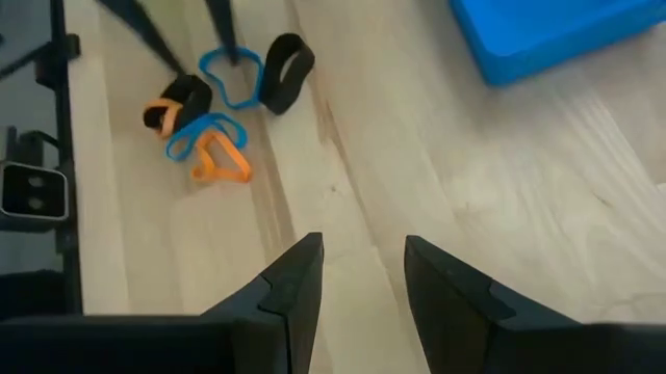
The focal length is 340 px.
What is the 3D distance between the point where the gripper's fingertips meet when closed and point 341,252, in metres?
0.10

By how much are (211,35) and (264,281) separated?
0.873 ft

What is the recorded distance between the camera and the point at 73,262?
0.27 metres

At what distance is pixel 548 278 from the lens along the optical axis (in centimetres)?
16.9

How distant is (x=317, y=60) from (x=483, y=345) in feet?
0.72

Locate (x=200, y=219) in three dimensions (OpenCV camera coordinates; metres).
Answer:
(-0.096, 0.021, 0.242)

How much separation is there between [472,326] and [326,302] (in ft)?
0.48

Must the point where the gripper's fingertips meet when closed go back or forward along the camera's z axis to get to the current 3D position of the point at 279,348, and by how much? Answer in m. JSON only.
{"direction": "back", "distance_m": 0.056}

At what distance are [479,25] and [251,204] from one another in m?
0.17

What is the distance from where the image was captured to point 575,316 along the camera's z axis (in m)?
0.16

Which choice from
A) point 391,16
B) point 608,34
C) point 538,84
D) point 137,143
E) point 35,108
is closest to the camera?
point 608,34

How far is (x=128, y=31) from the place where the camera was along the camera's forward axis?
1.022ft

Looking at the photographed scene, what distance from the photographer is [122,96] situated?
0.29 metres

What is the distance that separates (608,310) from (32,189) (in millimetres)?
378

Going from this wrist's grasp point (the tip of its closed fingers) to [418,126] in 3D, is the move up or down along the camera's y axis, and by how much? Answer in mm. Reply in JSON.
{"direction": "up", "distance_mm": 58}

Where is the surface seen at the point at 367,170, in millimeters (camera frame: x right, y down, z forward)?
(21, -12, 211)

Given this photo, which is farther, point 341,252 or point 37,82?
point 37,82

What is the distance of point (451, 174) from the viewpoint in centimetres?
19.5

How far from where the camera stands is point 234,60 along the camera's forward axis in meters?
0.24

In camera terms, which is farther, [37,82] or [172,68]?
[37,82]

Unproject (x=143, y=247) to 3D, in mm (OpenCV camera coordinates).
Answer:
(-144, 44, 253)

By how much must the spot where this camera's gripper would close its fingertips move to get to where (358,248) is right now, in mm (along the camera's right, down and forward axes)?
(4, 17, 93)

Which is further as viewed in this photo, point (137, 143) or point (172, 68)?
point (137, 143)

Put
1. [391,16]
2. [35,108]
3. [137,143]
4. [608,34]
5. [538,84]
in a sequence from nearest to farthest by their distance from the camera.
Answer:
[608,34], [538,84], [391,16], [137,143], [35,108]

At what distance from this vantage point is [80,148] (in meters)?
0.30

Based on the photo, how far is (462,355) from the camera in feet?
0.22
